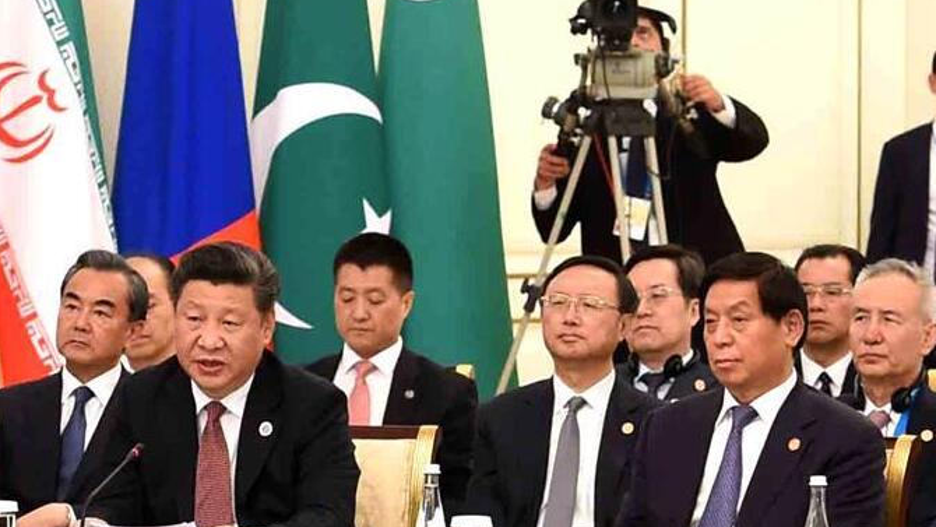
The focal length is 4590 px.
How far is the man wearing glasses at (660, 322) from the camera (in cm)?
1104.7
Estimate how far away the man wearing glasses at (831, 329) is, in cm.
1144.5
